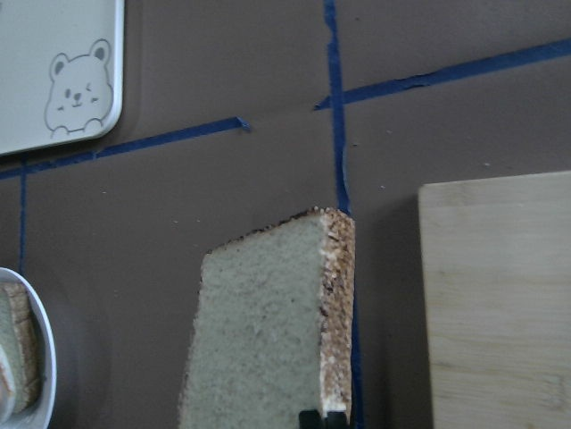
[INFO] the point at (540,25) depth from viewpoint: 25.5 cm.
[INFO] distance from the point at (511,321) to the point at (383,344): 8.0 cm.
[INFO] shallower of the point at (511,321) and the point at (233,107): The point at (511,321).
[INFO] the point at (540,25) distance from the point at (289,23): 17.8 cm.
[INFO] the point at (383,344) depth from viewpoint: 27.7 cm.
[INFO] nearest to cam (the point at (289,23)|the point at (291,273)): The point at (291,273).
